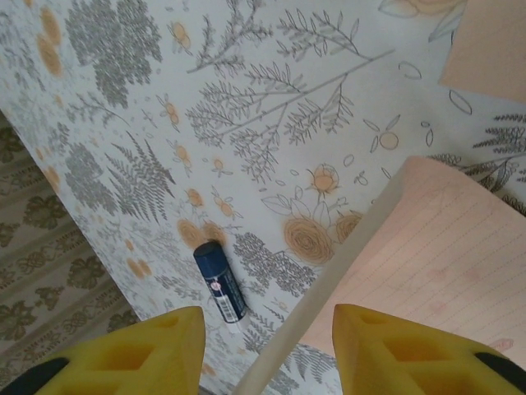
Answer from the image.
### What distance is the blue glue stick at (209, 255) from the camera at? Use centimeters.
It's roughly 29.3 centimeters from the lens.

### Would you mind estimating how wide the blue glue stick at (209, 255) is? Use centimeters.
Somewhere near 2.5 centimeters.

